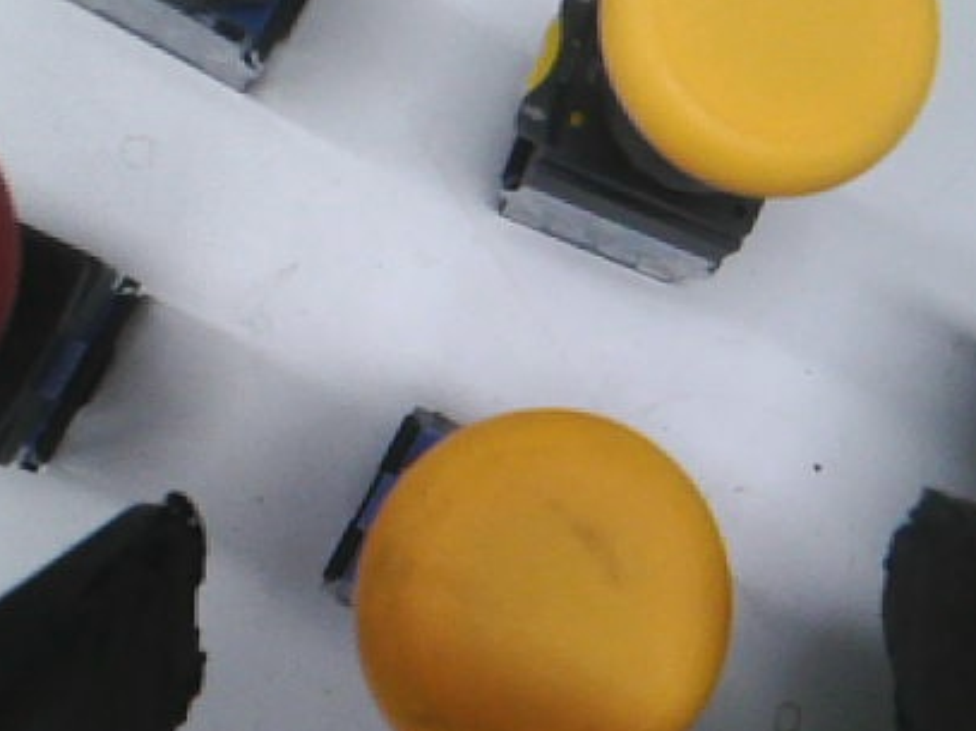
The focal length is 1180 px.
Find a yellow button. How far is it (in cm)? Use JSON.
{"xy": [543, 593], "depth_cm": 11.9}
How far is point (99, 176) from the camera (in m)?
0.19
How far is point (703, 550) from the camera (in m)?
0.12
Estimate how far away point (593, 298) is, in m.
0.20
